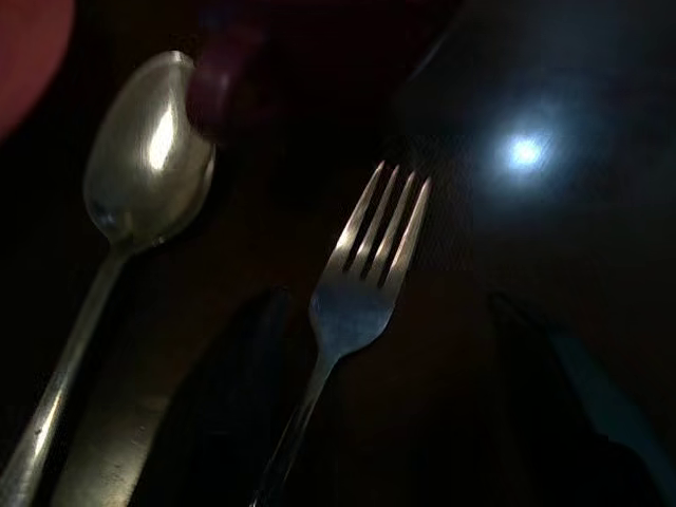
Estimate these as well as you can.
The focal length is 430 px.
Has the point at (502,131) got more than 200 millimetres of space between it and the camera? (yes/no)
No.
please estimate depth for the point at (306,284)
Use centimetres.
About 11.5 centimetres.
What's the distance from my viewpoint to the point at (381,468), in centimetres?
About 10.0 centimetres.
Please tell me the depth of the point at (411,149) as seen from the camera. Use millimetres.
About 133 millimetres.
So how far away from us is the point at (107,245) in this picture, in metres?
About 0.118 metres.
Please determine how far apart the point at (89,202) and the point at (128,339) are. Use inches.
About 1.5 inches.
